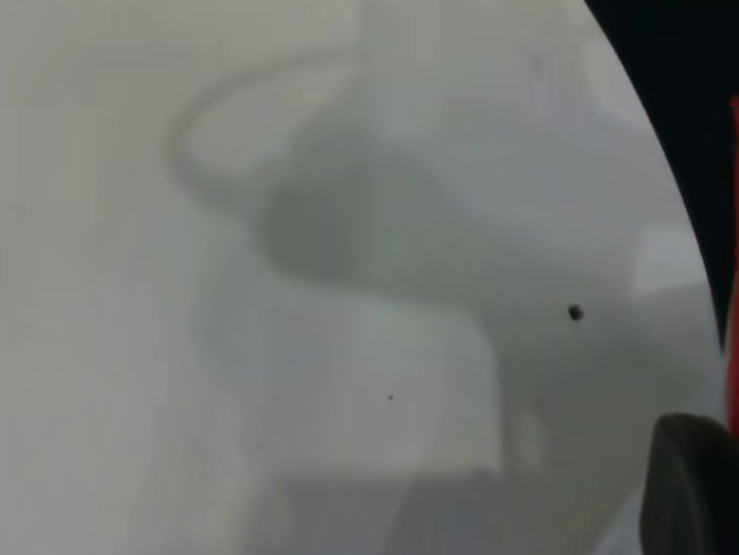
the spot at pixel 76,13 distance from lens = 29.7cm.
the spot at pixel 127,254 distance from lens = 27.4cm.
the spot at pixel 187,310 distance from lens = 26.8cm.
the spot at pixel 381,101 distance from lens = 28.7cm.
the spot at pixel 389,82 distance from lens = 28.9cm.
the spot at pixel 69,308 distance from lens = 26.9cm.
